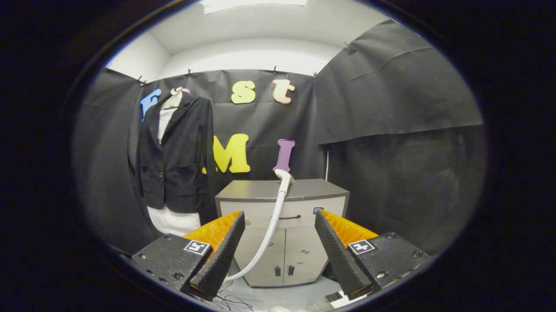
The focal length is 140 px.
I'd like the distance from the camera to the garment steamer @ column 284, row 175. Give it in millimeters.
638 millimeters
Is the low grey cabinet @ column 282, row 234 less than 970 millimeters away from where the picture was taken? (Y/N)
Y
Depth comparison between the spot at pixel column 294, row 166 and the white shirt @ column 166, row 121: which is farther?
the spot at pixel column 294, row 166
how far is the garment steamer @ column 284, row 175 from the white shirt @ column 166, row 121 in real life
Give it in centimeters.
64.9 centimeters
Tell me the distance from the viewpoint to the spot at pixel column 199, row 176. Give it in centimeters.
50.9 centimeters
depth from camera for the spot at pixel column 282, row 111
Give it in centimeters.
101.0 centimeters
